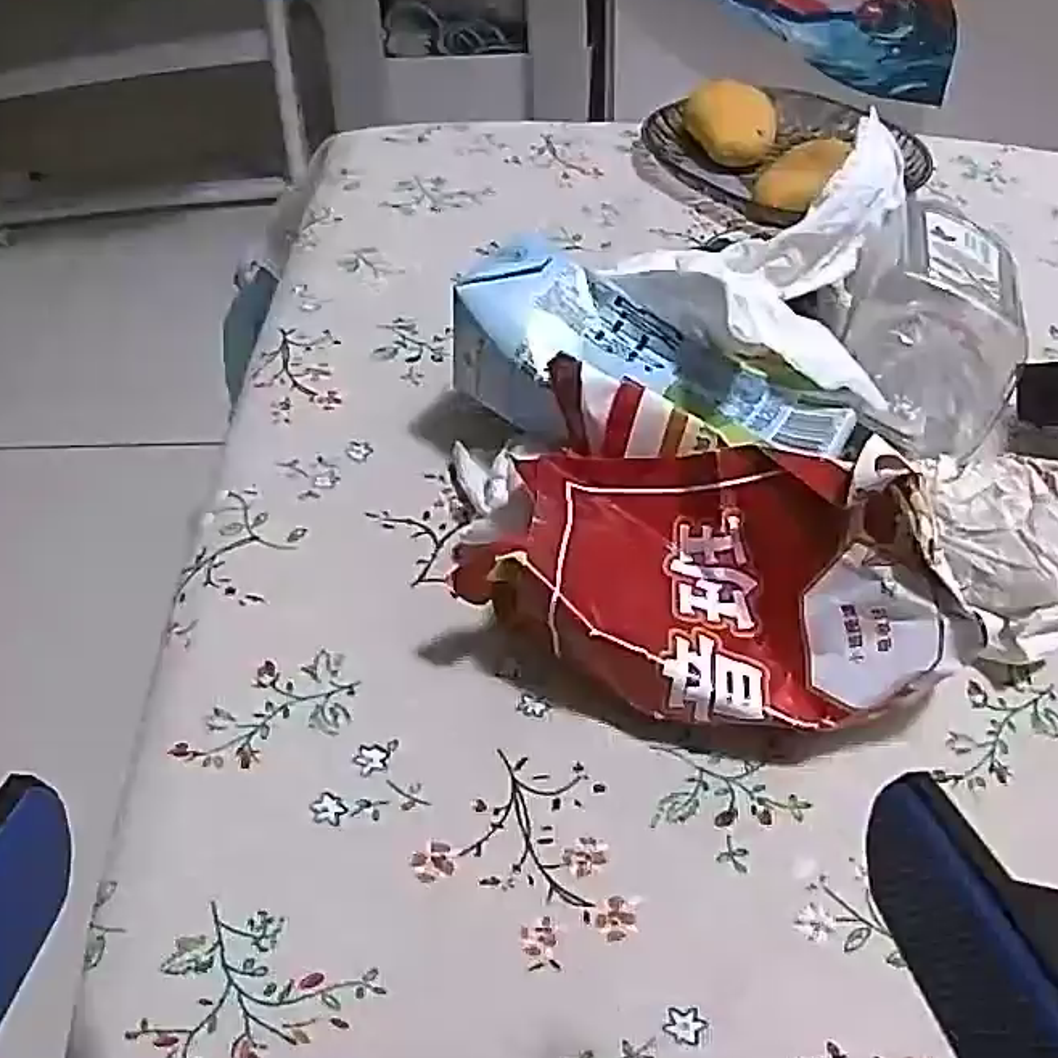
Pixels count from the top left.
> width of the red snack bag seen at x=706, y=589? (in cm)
7.0
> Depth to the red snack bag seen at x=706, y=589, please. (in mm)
254
